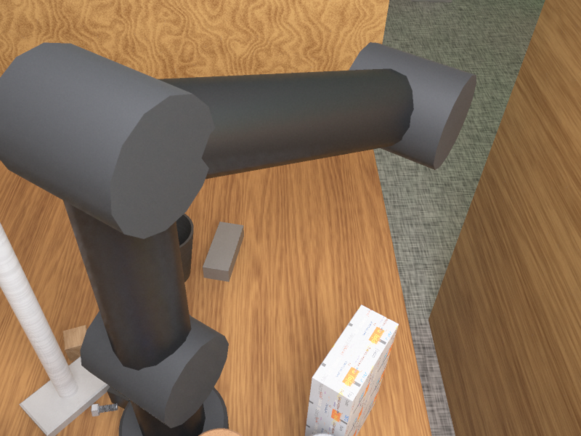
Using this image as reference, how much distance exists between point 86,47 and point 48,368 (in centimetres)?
58.5

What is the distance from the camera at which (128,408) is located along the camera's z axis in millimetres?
598

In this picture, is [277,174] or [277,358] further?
[277,174]

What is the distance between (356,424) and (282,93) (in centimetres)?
36.1

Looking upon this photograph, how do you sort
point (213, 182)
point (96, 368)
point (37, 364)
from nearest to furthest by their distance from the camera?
point (96, 368)
point (37, 364)
point (213, 182)

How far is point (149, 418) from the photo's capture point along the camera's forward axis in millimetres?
516

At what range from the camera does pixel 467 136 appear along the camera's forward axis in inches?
86.39

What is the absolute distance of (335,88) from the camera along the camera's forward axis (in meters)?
0.41

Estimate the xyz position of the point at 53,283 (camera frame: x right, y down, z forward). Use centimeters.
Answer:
(-31.5, 8.7, 75.2)

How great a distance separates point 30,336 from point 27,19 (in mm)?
601

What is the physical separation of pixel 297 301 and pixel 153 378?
0.32 m

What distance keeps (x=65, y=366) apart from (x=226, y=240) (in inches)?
10.67

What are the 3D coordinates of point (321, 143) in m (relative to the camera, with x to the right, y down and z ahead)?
(0.022, -0.053, 0.405)

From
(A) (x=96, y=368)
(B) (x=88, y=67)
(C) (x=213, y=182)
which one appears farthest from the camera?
(C) (x=213, y=182)

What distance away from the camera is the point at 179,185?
1.088 feet

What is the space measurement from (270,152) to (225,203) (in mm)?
500

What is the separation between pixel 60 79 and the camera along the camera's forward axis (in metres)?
0.30

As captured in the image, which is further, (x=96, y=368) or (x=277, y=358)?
(x=277, y=358)

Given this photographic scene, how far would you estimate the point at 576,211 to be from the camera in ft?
2.74

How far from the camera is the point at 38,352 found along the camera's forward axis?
0.56 meters

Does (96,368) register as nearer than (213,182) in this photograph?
Yes

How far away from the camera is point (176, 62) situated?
974 millimetres

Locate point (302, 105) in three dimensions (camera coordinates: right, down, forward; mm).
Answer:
(8, -76, 384)
